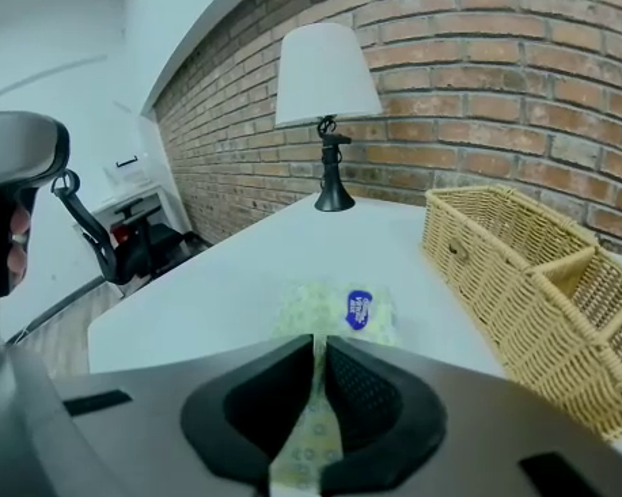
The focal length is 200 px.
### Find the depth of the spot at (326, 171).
Its depth is about 43.7 cm.

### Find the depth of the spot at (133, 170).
Its depth is about 156.3 cm.

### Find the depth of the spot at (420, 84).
Its depth is about 33.8 cm.

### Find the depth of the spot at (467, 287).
Its depth is about 18.3 cm.

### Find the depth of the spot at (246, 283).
Its depth is about 28.4 cm.

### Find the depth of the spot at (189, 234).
Its depth is about 217.3 cm.

